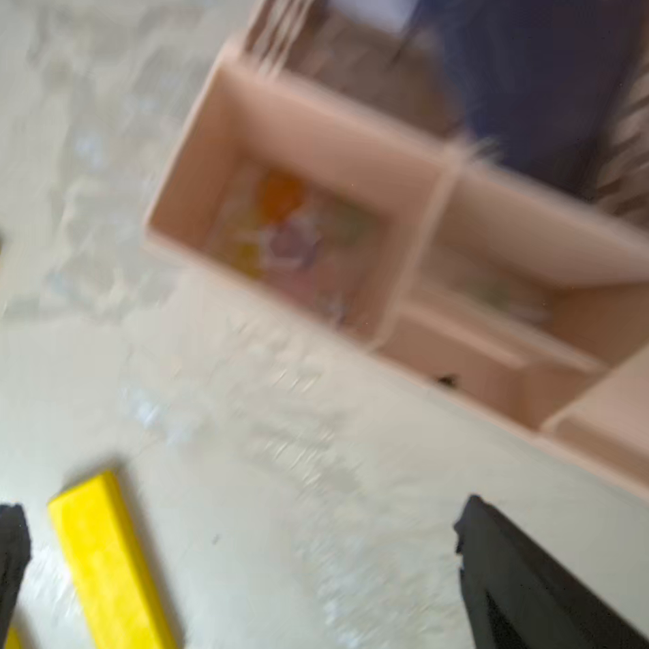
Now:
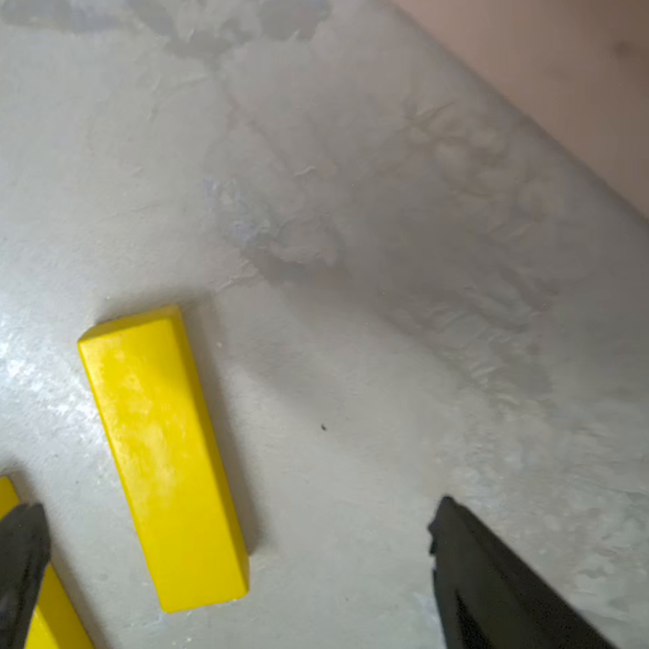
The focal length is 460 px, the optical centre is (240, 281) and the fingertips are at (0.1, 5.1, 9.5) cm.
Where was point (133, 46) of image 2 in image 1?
[73, 322]
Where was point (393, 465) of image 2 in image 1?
[268, 561]
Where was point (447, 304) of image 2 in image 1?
[276, 439]
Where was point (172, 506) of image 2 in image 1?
[114, 612]
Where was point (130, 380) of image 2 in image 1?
[80, 523]
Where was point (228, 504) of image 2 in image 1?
[153, 607]
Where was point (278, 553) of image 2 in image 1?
[199, 648]
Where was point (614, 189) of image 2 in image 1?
[350, 351]
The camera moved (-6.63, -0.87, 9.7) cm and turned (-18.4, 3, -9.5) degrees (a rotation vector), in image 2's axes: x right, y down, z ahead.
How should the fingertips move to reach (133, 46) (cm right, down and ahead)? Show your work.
Same point in image 1: (73, 322)
Lens distortion: small, but non-square pixels can throw off triangulation
Estimated depth ~ 13.4 cm
Right of the camera ~ -3.1 cm
Down from the camera ~ -6.4 cm
From the fingertips = (right, down, depth) - fingertips = (-3.1, -6.4, 13.4) - (0.1, 5.1, 9.5) = (-3.2, -11.5, 3.9) cm
Between the fingers? no
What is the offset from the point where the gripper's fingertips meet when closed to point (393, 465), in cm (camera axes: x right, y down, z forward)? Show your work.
Same point in image 1: (268, 561)
Lens distortion: small
With the camera's turn undone = (268, 561) rotated by (18.4, -3, 9.5) degrees = (212, 386)
Disparity in x = 212 - 393 = -181 px
Pixels from centre = 212 - 240 = -28 px
Depth = (focal length * move right - pixels from centre * move ahead) / disparity = (460 * (-6.63) - (-28) * 9.7) / (-181) = (-3049.8 - (-271.6)) / (-181) = -2778.2 / (-181) = 15.3 cm
Right of the camera ~ 5.1 cm
Down from the camera ~ 5.8 cm
From the fingertips = (right, down, depth) - fingertips = (5.1, 5.8, 15.3) - (0.1, 5.1, 9.5) = (5.0, 0.7, 5.8) cm
Between the fingers? no
